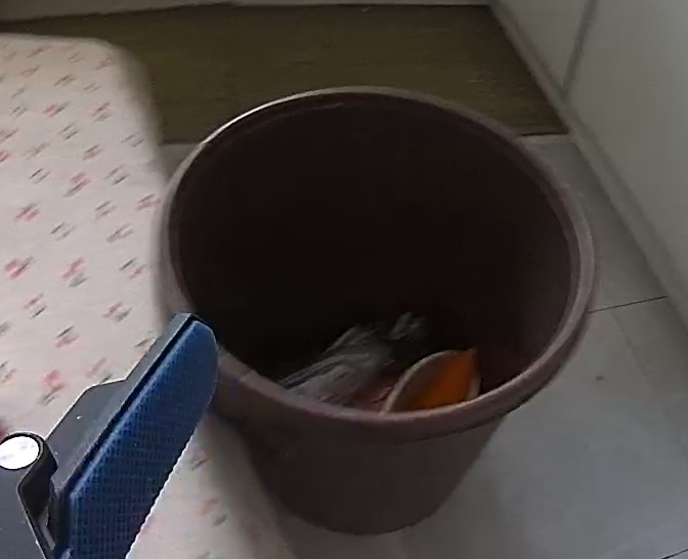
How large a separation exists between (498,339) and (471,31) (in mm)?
734

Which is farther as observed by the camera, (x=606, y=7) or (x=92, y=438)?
(x=606, y=7)

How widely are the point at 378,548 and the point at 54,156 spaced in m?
0.396

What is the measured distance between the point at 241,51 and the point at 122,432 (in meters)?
0.953

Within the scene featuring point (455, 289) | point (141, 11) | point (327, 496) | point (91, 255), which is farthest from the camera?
point (141, 11)

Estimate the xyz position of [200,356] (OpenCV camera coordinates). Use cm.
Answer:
(-2.6, 1.4, 11.0)

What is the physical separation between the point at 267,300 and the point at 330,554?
8.72 inches

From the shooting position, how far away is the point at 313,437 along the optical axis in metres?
0.298

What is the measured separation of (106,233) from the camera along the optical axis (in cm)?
38.0

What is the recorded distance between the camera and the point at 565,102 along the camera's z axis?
77.8cm

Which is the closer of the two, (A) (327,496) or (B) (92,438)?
(B) (92,438)

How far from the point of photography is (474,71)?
955 mm

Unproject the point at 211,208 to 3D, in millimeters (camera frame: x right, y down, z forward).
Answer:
(-86, -43, 403)

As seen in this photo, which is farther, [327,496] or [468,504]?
[468,504]

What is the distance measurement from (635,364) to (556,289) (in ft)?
1.043

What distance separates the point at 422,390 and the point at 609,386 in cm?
23.2

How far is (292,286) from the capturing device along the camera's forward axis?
52.9 centimetres

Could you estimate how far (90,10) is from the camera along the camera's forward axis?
989 millimetres

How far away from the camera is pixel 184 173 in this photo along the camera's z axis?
371mm

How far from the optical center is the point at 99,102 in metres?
0.459

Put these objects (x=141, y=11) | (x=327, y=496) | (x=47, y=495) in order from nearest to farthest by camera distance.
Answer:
(x=47, y=495) → (x=327, y=496) → (x=141, y=11)

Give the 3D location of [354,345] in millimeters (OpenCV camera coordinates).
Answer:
(8, 59, 566)

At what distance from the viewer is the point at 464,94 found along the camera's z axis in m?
0.915
